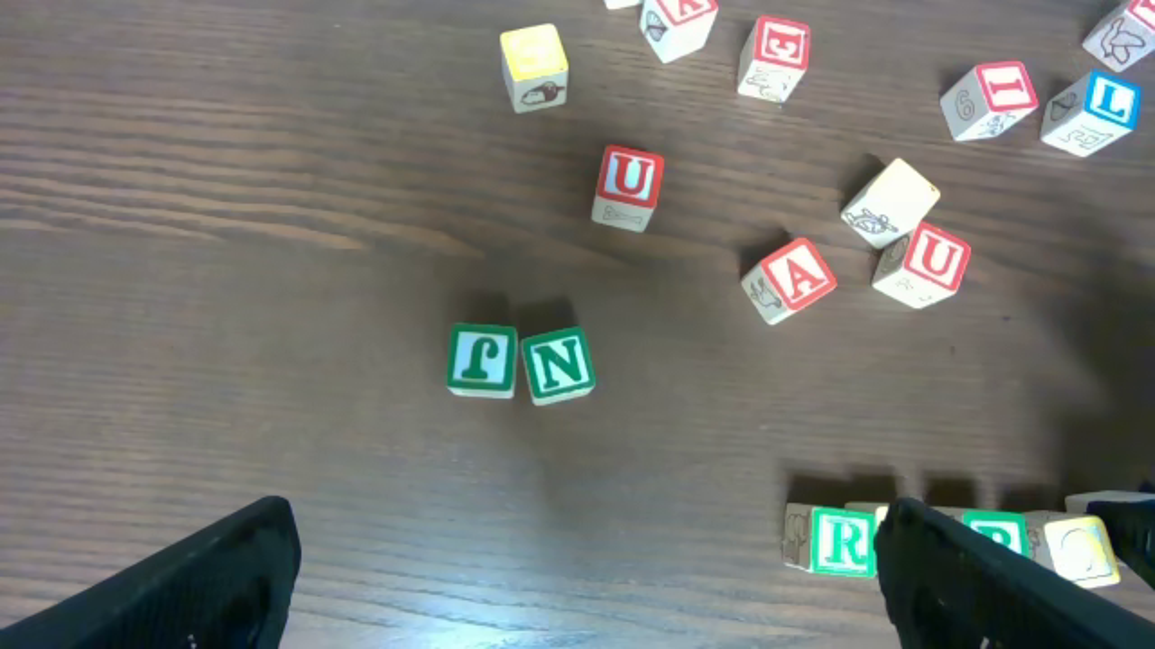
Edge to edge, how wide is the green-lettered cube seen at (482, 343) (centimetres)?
Just about 2.9 centimeters.

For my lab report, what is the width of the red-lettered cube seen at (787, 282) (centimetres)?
Looks like 3.8 centimeters.

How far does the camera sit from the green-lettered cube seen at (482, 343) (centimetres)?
Somewhere near 26.8 centimeters.

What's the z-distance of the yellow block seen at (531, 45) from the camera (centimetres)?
Around 30.3 centimeters.

